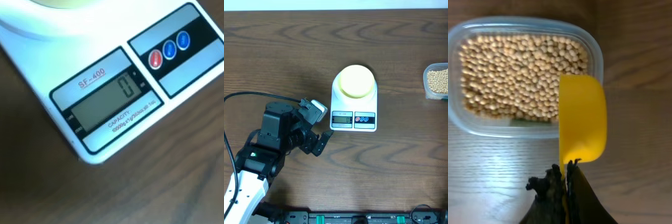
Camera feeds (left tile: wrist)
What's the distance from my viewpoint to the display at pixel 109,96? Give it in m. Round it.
0.24 meters.
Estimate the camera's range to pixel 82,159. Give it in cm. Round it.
23 centimeters.
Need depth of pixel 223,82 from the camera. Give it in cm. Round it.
27 centimeters.
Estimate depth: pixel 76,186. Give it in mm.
233 millimeters.
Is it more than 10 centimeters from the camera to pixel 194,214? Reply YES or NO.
YES.
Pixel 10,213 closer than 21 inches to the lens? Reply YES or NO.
YES.
